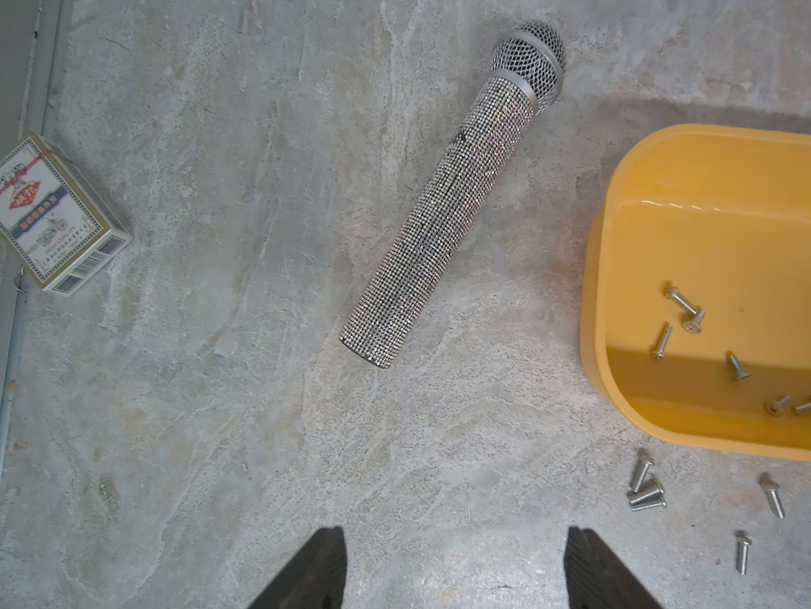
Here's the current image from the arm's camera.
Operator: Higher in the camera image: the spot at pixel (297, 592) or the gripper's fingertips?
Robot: In the camera image, the gripper's fingertips appear higher than the spot at pixel (297, 592).
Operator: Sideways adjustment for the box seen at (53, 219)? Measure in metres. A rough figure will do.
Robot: Roughly 0.27 m left for the box seen at (53, 219).
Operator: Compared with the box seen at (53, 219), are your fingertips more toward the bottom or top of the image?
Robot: The fingertips are closer to the bottom edge than the box seen at (53, 219).
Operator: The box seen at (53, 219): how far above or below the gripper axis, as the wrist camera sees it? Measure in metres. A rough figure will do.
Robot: 0.03 m up relative to the gripper axis.
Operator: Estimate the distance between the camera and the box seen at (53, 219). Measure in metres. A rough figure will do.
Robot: Its depth is about 0.25 m.
